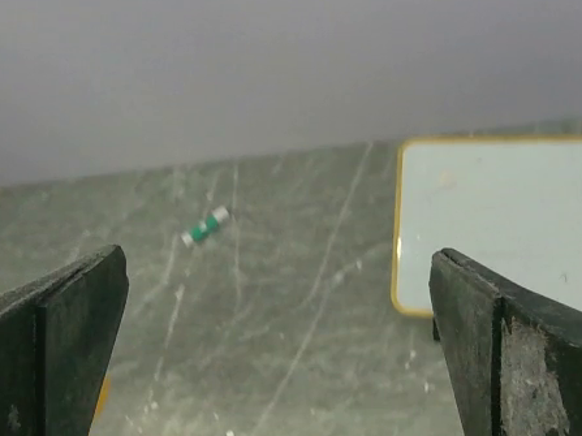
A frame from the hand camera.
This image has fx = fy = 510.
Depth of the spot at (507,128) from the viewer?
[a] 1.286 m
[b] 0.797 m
[b] 0.797 m
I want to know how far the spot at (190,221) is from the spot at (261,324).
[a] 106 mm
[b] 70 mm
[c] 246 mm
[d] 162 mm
[c] 246 mm
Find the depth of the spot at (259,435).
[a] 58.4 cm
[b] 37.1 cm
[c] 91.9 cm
[a] 58.4 cm
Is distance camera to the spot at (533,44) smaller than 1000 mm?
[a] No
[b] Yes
[b] Yes
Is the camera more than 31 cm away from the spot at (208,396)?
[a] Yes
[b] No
[a] Yes
